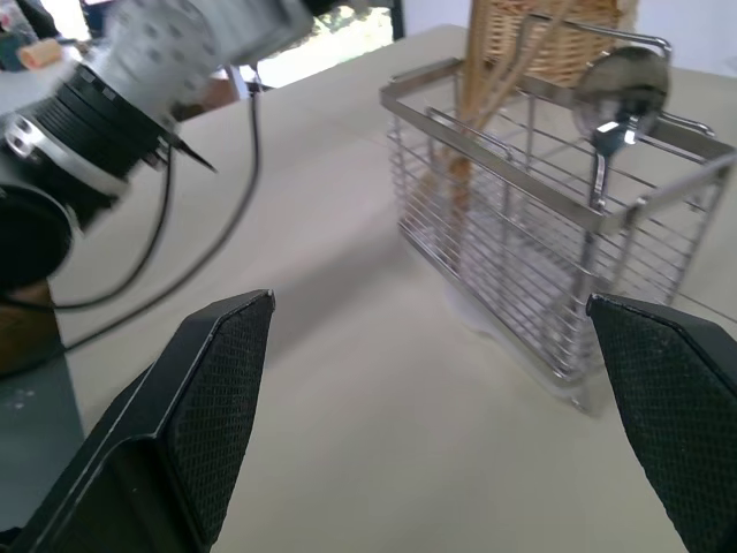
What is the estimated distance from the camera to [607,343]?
0.094 metres

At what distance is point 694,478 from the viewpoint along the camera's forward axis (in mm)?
67

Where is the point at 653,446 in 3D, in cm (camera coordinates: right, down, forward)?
(5.0, 2.9, 7.7)

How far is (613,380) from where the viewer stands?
0.301ft

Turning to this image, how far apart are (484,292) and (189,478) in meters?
0.304

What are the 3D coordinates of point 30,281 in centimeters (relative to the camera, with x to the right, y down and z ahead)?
(-18.0, 0.2, 24.4)

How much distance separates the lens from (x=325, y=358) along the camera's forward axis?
0.324 metres

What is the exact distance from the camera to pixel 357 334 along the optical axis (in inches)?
13.28

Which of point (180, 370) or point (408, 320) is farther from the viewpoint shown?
point (408, 320)

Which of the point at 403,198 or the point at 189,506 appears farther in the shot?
the point at 403,198

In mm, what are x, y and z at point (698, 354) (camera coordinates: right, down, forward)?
(51, 12, 68)

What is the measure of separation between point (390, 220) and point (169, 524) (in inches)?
15.33

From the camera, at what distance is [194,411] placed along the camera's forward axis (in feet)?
0.206

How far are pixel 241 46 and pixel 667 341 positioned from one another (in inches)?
9.50

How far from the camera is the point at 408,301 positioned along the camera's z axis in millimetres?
355

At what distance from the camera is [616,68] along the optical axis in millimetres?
217

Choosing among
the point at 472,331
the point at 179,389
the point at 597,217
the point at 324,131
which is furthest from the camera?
the point at 324,131

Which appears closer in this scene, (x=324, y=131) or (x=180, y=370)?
(x=180, y=370)

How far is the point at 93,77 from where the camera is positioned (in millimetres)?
232

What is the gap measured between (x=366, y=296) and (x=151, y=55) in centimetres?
21.7

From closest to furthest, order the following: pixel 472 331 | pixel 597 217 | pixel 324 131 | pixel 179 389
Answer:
pixel 179 389 < pixel 597 217 < pixel 472 331 < pixel 324 131

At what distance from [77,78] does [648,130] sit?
29.6 cm

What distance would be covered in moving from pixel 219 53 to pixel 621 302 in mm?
233
